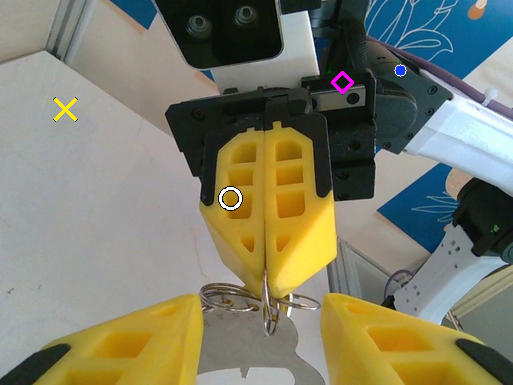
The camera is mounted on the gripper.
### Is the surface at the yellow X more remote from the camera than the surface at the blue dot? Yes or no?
yes

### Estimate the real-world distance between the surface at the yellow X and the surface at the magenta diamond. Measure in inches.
20.2

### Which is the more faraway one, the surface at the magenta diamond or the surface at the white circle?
surface at the magenta diamond

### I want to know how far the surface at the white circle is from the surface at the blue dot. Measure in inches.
6.5

